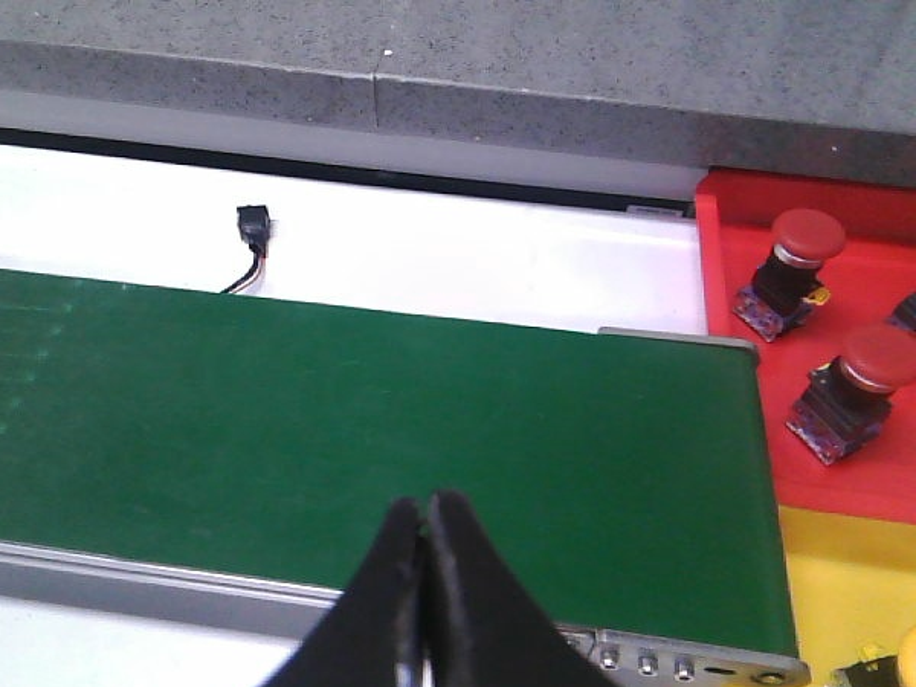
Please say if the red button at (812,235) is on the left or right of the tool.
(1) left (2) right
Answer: 2
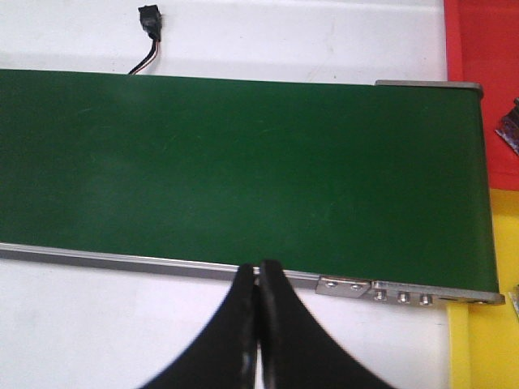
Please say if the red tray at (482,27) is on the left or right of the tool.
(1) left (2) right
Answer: 2
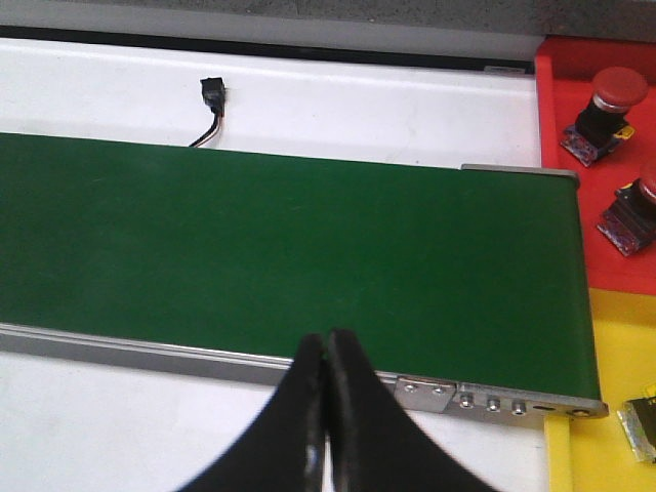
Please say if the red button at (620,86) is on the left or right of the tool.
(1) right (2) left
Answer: 1
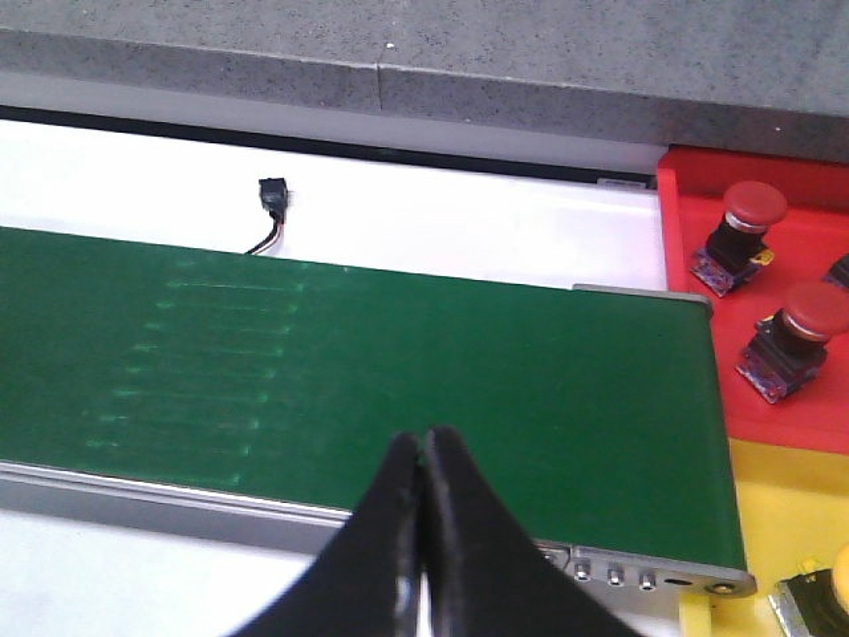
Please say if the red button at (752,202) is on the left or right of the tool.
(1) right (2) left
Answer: 1
